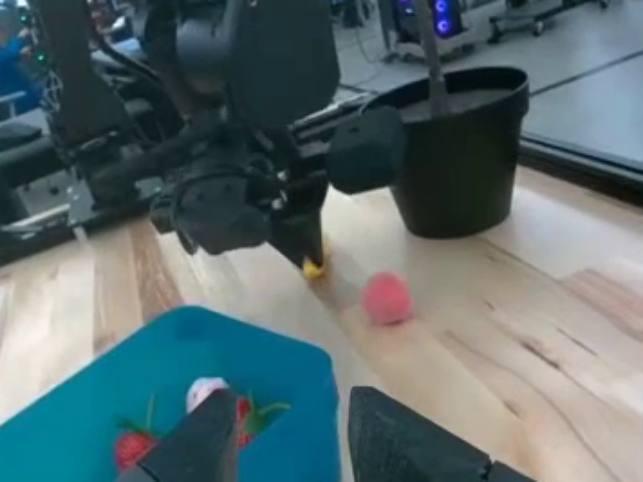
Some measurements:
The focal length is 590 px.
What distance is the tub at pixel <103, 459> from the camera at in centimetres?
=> 32.0 centimeters
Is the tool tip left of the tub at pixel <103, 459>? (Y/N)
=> N
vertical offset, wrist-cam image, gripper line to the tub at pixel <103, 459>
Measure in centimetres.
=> down: 13.4 centimeters
